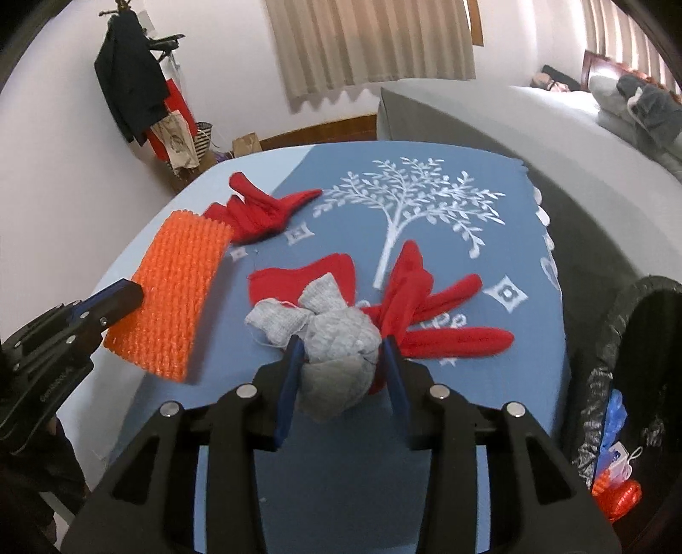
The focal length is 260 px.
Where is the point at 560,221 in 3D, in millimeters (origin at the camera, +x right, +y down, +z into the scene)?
(430, -114, 373)

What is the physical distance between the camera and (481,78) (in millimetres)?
1525

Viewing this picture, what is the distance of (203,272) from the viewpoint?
17.0 cm

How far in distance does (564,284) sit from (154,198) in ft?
6.189

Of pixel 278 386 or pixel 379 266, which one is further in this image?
pixel 379 266

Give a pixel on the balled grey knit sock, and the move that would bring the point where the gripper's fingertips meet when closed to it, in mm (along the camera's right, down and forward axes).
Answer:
(337,349), offset (-3, -7, -21)

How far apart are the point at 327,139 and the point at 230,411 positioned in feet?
7.177

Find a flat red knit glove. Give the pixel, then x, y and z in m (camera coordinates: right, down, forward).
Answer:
(430, 307), at (0.053, 0.016, 0.152)

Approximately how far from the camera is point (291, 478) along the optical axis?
0.109 m

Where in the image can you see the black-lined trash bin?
(618,340)

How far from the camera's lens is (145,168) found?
112.3 cm

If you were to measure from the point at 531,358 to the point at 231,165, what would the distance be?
1.776 feet

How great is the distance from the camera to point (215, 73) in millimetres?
1330

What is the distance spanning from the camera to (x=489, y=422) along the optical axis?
65mm

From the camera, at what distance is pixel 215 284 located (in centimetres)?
22.5

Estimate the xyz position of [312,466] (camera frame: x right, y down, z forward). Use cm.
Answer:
(-1.6, 10.0, 11.3)

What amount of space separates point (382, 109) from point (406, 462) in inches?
67.00

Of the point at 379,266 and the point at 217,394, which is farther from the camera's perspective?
the point at 379,266

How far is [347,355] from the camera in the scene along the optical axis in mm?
108

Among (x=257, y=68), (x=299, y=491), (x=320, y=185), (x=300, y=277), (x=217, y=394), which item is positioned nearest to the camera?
(x=299, y=491)
